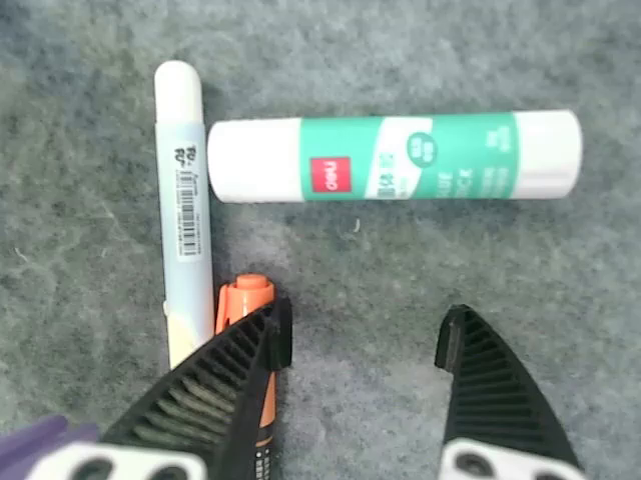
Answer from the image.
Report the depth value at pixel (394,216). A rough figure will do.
Roughly 12cm from the viewpoint.

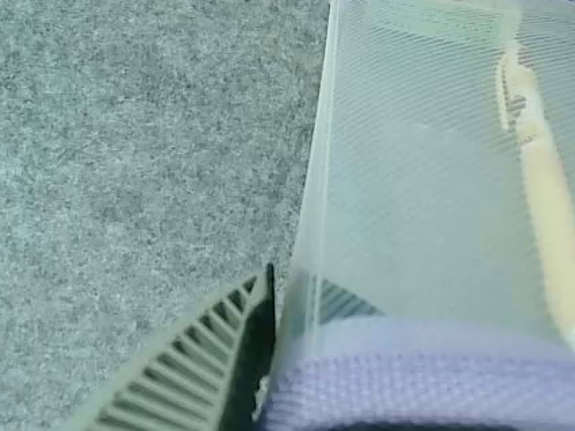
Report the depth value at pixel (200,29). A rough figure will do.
Roughly 25cm from the viewpoint.

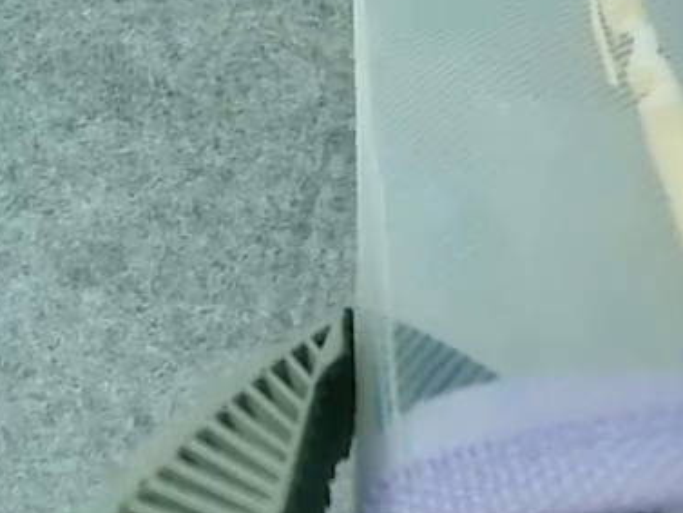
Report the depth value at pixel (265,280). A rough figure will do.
Roughly 26cm from the viewpoint.

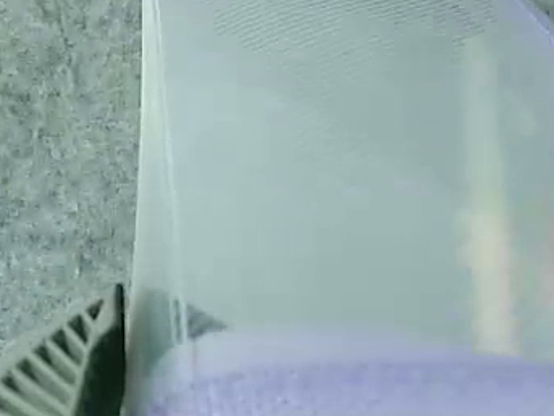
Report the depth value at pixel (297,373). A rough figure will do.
Roughly 9cm from the viewpoint.

